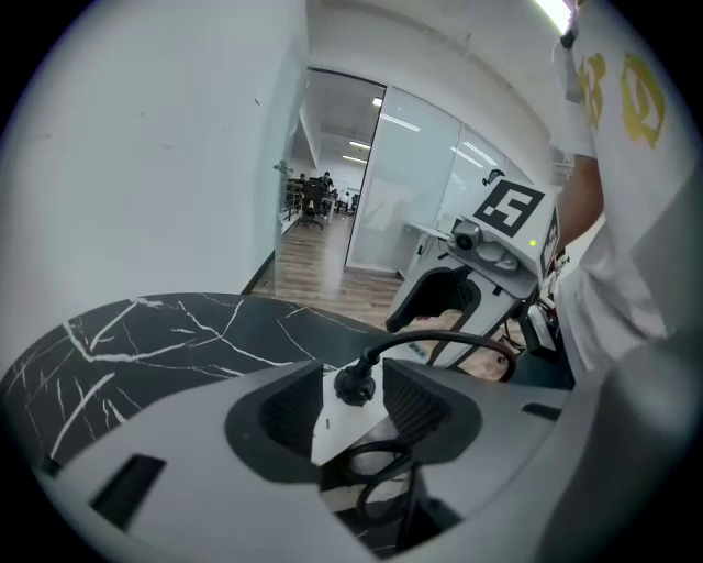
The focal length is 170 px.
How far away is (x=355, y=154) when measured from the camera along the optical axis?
3.421m

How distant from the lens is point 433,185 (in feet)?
6.373

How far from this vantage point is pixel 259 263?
1.461m

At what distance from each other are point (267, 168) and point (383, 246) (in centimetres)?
158.2

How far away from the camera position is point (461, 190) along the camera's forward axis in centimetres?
204.3

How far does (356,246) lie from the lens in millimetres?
2105

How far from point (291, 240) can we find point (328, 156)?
249.1 cm

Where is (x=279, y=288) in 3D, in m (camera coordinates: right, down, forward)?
(-0.666, 0.055, 1.453)

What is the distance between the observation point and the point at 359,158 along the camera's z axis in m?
3.479

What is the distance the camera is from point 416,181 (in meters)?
1.906

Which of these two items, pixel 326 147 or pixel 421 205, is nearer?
pixel 421 205

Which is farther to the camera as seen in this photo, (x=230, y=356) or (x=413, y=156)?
(x=413, y=156)

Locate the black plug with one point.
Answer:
[355,385]

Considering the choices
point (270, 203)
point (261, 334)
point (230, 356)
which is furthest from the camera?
point (270, 203)

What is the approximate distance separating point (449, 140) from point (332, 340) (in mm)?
2909

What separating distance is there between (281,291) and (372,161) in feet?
5.961

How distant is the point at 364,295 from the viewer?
5.494 ft

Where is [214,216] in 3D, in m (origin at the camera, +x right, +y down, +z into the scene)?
(-0.670, -0.326, 0.642)
